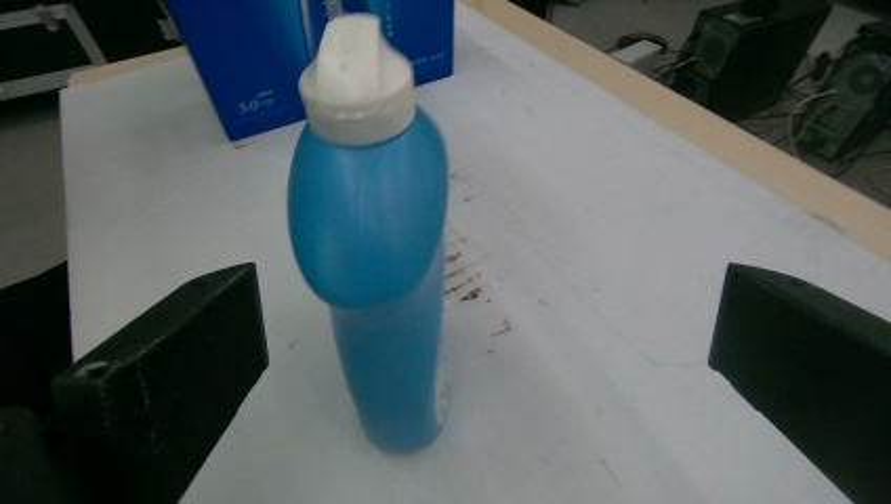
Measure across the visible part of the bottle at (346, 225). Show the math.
Real span: about 4.6 cm
Edge pixels: (288, 225), (443, 227)
Span in pixels = sqrt((443 - 288)^2 + (227 - 225)^2) = 155 px
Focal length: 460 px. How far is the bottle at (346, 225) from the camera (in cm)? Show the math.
Depth = focal length * real span / span in pixels = 460 * 4.6 / 155 = 13.7 cm
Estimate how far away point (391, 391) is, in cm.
18.6
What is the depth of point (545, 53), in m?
0.538
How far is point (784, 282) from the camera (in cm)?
8.1
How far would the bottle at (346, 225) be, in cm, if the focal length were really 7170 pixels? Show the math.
Depth = focal length * real span / span in pixels = 7170 * 4.6 / 155 = 212.8 cm
